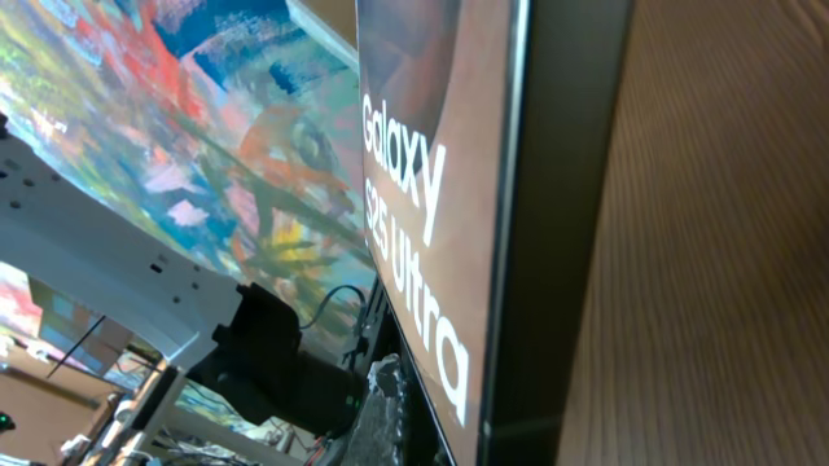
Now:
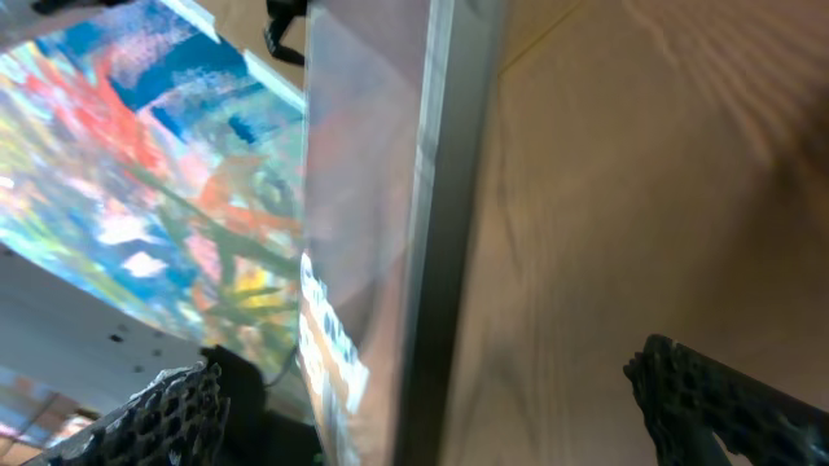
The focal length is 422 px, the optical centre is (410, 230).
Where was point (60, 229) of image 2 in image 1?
[110, 175]
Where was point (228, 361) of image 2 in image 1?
[264, 301]
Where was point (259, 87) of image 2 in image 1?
[301, 33]
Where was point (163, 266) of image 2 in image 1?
[205, 215]
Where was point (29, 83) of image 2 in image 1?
[79, 27]
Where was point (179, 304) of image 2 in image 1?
[219, 254]
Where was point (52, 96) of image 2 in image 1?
[101, 41]
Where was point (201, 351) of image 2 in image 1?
[237, 288]
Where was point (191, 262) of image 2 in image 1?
[230, 212]
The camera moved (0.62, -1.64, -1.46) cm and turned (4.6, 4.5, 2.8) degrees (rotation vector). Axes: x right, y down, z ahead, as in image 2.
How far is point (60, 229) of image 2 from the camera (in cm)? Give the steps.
Same point in image 1: (110, 175)
Lens distortion: small
Corrected for the turn = (110, 175) rotated by (-4.6, -4.5, -2.8) degrees = (57, 223)
Shift in y = 223 - 229 = -6 px, too small to triangulate
Depth by eye ≈ 113.6 cm
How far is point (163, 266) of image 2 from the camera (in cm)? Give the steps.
Same point in image 1: (205, 215)
Lens distortion: small
Corrected for the turn = (205, 215) rotated by (-4.6, -4.5, -2.8) degrees = (162, 260)
Shift in y = 260 - 266 = -6 px, too small to triangulate
Depth by eye ≈ 119.4 cm
